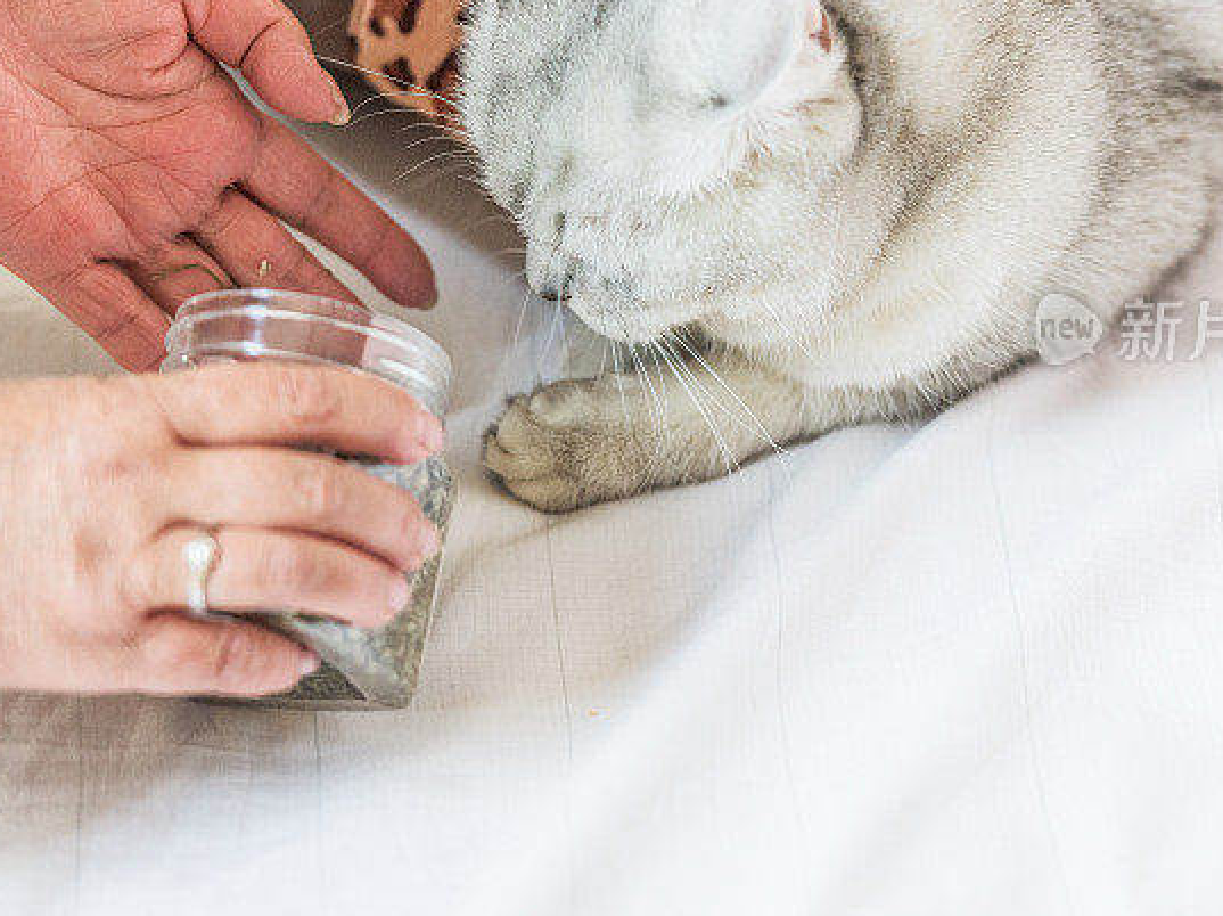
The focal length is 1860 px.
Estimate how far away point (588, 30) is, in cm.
45.5
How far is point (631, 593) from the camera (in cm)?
46.6
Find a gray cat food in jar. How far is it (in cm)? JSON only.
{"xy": [431, 481], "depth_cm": 42.9}
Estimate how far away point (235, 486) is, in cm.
38.2
